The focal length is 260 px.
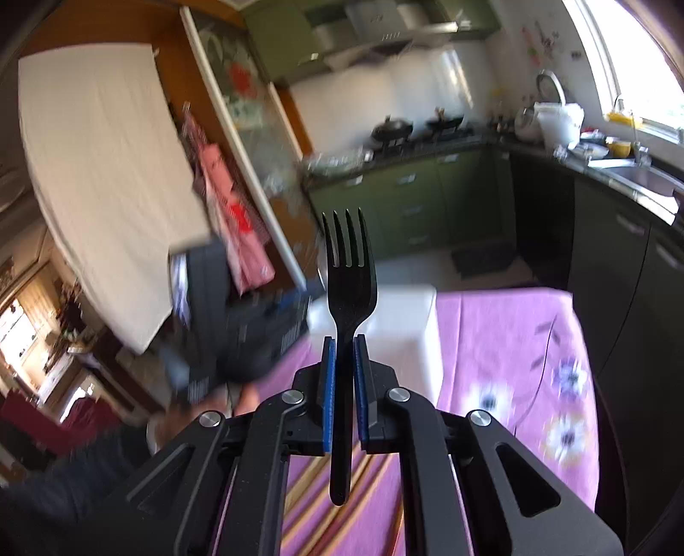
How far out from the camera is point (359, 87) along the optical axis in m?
1.699

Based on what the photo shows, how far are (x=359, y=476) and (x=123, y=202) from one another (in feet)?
3.785

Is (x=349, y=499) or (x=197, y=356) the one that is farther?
(x=349, y=499)

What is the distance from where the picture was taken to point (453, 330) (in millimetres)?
397

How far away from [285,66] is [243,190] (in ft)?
3.510

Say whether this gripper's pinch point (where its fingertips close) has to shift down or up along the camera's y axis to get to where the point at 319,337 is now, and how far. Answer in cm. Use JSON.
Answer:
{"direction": "down", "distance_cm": 2.2}

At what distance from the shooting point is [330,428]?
72 millimetres

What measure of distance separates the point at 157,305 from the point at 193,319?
3.250 feet

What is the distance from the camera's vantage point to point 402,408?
7.1cm

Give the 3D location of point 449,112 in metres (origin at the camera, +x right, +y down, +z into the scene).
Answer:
(0.889, -1.383, 1.682)

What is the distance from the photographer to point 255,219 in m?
1.266

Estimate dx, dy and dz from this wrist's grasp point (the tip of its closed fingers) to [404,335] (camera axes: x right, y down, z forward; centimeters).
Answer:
(5.5, 1.0, 9.3)

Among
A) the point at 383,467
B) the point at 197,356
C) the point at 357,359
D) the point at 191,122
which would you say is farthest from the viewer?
the point at 191,122

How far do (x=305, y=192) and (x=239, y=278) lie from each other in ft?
2.613

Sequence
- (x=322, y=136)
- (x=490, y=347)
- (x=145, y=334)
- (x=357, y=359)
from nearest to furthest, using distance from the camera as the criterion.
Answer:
(x=357, y=359) → (x=490, y=347) → (x=145, y=334) → (x=322, y=136)

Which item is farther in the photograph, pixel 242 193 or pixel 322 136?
pixel 322 136

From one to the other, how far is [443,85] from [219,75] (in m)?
1.666

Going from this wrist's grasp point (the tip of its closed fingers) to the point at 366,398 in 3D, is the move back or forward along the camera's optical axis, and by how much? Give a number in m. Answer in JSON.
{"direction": "back", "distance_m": 0.051}

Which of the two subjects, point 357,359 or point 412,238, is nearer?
point 357,359

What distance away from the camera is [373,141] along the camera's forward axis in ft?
6.247

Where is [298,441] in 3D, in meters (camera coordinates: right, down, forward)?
(-0.012, 0.046, 0.066)

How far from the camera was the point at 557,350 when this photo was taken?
0.902ft

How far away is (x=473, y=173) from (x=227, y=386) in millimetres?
1793

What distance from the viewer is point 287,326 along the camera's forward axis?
0.640ft

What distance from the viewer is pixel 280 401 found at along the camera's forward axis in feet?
0.255

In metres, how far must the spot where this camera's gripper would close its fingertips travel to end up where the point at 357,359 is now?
0.031

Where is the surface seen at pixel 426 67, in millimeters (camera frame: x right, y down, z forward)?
(691, -1724, 1502)
